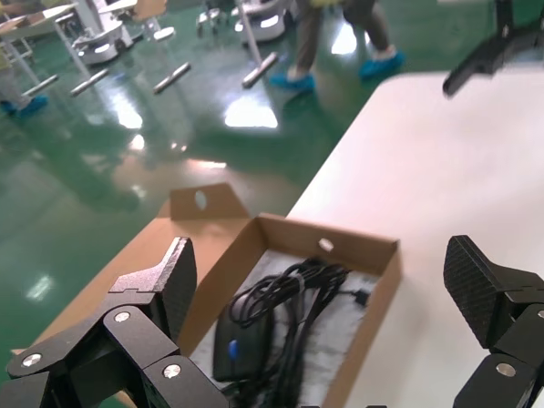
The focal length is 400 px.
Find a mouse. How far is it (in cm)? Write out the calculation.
Position in the image: (243, 343)
Edges: (214, 342), (271, 349)
Apparent span = √((271 - 214)² + (349 - 342)²) = 57 px
Real span ≈ 5.5 cm
Distance = focal length × real span / apparent span = 400 × 5.5 / 57 = 38.6 cm
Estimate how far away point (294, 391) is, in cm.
35.0
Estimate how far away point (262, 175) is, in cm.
216.7
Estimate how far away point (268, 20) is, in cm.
366.5
